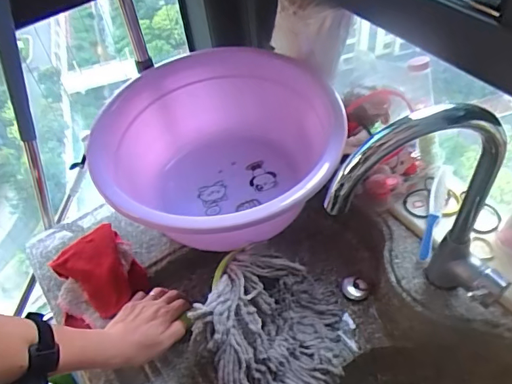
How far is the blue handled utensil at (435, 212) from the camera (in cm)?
73.6
